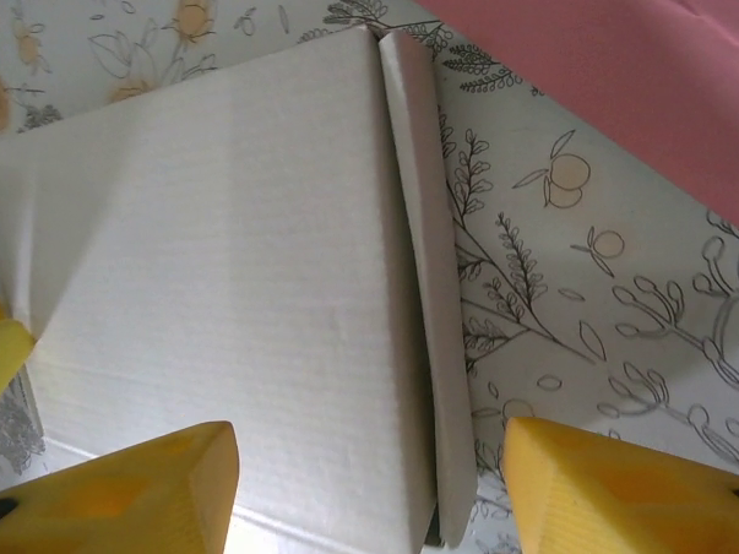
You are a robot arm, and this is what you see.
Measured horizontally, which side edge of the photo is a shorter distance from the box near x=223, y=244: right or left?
left
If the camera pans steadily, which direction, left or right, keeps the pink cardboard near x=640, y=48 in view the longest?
right
